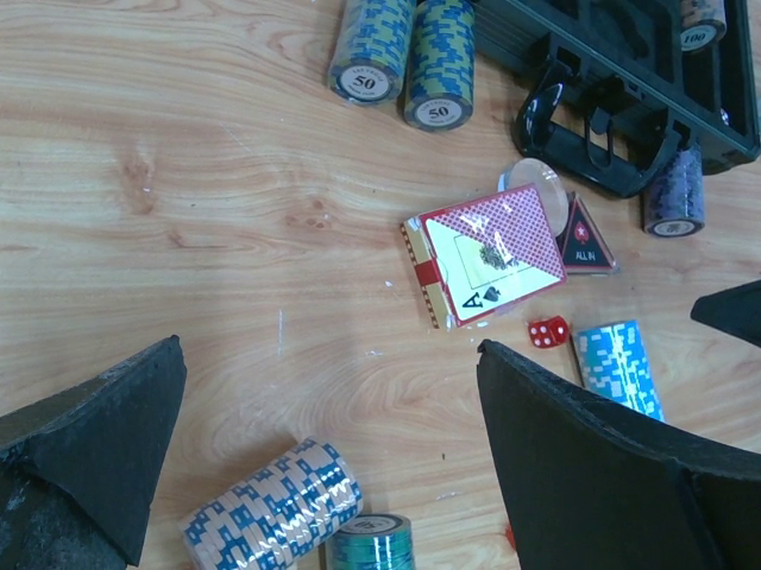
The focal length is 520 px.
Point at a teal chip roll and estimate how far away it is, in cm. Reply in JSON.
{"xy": [372, 44], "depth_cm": 26.6}
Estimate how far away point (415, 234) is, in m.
0.285
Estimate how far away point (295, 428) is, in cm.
24.8
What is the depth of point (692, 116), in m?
0.377
